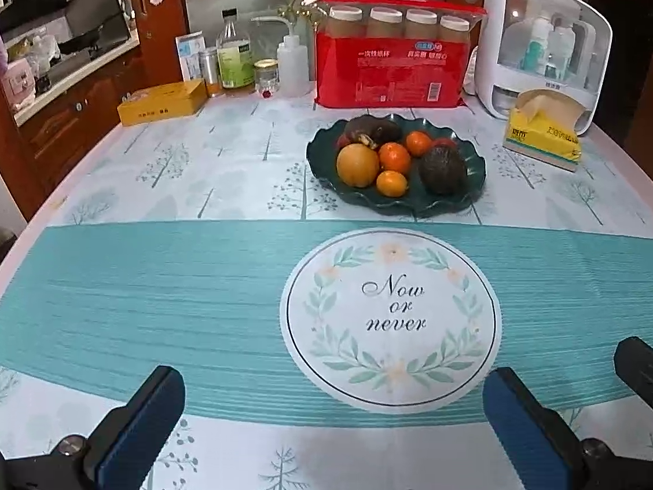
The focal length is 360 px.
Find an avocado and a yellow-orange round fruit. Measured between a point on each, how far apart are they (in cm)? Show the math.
Avocado: pixel (441, 169), depth ≈ 38.6 cm
Yellow-orange round fruit: pixel (358, 164), depth ≈ 40.4 cm
Offset across the image ≈ 9.7 cm
Depth offset = 40.4 − 38.6 = 1.8 cm
Total distance = √(offset across the image² + depth offset²) = √(9.7² + 1.8²) = 9.9 cm
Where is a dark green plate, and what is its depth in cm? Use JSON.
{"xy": [471, 192], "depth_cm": 42.6}
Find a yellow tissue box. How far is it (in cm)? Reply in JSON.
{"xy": [543, 131], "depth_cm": 47.0}
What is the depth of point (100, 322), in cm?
30.5
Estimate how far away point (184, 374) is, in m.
0.272
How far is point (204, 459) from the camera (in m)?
0.225
